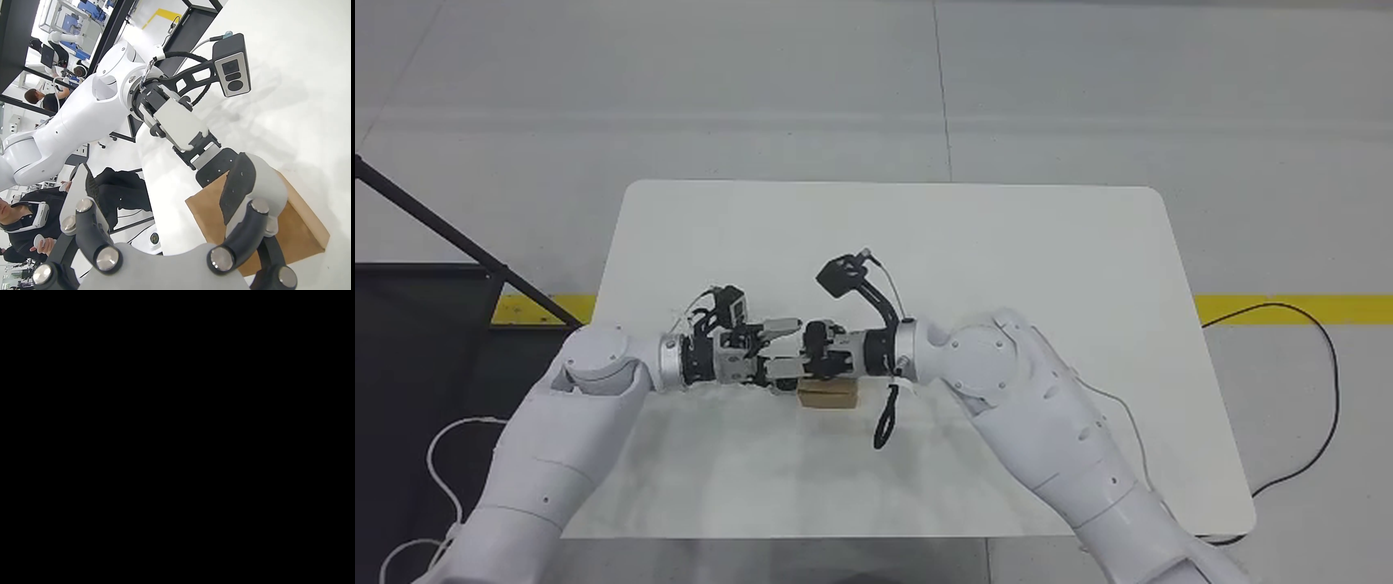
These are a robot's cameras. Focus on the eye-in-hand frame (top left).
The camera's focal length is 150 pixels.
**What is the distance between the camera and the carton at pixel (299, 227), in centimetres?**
11.2

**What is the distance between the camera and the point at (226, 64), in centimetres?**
16.9

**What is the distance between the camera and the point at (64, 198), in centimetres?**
94.8

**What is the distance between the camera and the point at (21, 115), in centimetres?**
370.7

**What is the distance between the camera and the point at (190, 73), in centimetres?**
20.3

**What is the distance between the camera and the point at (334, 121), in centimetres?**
16.3

